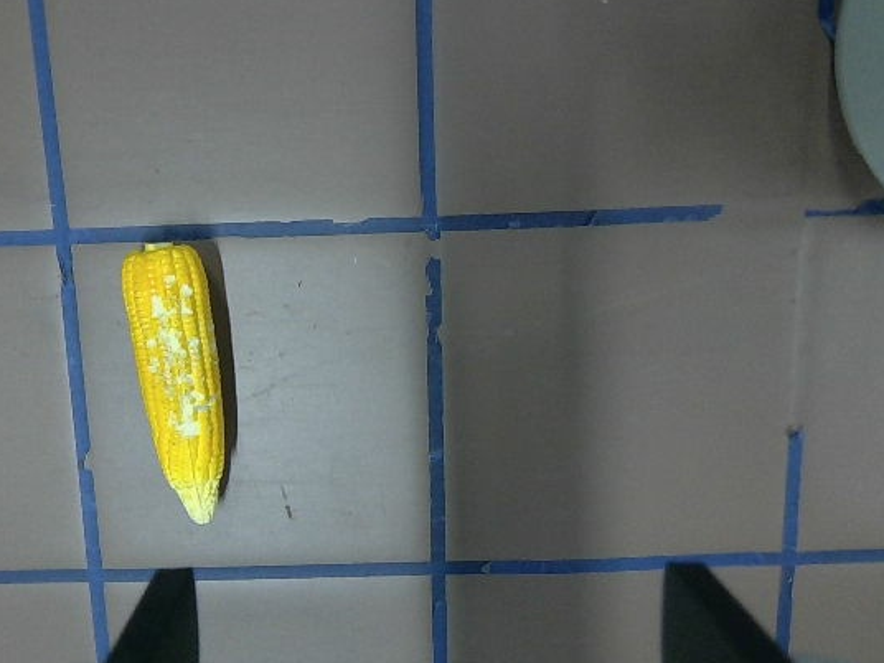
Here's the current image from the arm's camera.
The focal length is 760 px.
Query: How wide is the corn from the gripper's point of view? Reply in plain English.
Result: 47 millimeters wide.
Query: Please estimate the real-world length of the corn, taking its longest visible dimension. Reply in plain English.
Result: close to 182 millimeters
